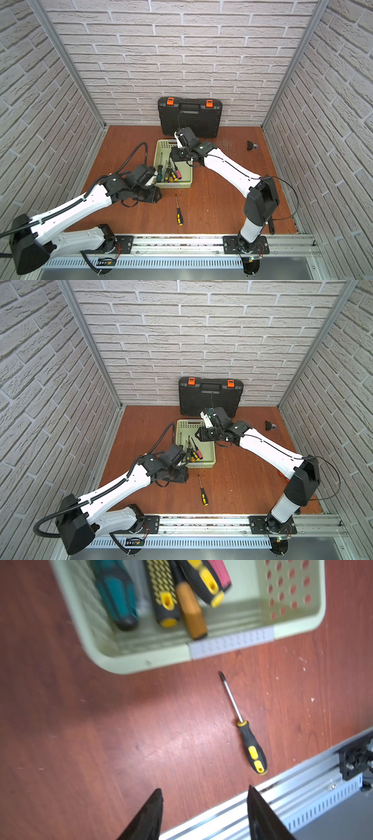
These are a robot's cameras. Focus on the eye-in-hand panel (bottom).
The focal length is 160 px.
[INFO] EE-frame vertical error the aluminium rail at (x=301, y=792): down: 7.6 inches
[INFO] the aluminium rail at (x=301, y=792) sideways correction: right: 7.1 inches
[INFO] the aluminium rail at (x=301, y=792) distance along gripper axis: 5.2 inches
